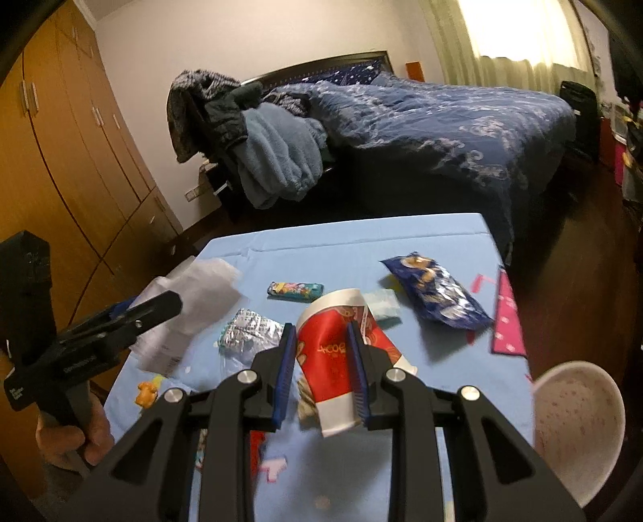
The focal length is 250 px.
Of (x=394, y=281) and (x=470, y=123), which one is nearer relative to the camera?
(x=394, y=281)

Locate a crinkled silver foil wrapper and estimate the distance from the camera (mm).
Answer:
(249,331), 281 mm

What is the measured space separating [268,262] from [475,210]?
464 millimetres

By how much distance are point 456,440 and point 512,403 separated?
161 millimetres

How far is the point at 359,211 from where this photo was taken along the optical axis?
0.976 m

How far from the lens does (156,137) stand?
60.72 inches

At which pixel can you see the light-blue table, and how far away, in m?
(402, 245), 0.333 m

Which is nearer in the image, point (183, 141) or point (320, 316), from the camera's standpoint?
point (320, 316)

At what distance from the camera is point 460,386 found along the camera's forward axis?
0.560ft

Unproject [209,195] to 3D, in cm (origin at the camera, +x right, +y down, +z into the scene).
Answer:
(-102.3, -65.3, 201.7)

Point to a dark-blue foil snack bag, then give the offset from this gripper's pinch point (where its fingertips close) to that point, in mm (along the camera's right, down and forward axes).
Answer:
(436, 295), offset (116, -7, 104)

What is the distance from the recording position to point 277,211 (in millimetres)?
894

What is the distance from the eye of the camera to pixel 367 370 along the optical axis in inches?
3.16

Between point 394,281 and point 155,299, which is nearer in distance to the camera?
point 155,299

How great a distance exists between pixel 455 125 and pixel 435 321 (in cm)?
55.2

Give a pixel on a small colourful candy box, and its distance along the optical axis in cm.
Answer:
(295,289), 31.5 cm

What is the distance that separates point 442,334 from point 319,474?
0.172 meters

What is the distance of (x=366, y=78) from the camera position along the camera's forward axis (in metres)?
1.805

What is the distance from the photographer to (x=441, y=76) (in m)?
2.284

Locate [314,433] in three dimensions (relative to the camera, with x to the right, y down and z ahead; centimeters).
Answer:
(-0.7, 14.7, 18.2)

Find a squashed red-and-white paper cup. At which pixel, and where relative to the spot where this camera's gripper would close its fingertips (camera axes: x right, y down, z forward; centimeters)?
(332,353), offset (0.3, 0.4, -2.0)

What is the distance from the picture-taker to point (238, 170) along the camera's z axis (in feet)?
2.472
